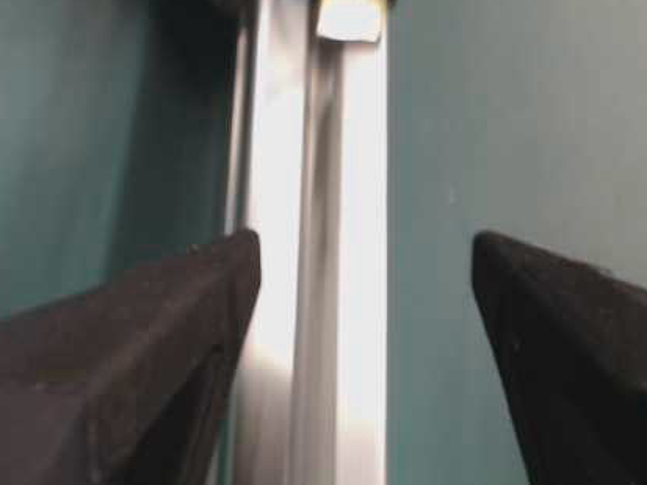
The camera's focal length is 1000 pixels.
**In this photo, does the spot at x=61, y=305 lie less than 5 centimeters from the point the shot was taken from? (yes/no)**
No.

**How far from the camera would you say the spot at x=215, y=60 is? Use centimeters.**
The depth is 23.9 centimeters.

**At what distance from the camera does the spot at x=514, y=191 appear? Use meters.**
Roughly 0.253 meters.

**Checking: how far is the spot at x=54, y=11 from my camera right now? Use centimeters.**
The spot at x=54, y=11 sits about 23.1 centimeters away.

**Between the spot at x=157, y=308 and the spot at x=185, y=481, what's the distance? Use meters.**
Around 0.026 meters, point to point.

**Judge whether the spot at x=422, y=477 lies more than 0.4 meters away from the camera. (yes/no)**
No.

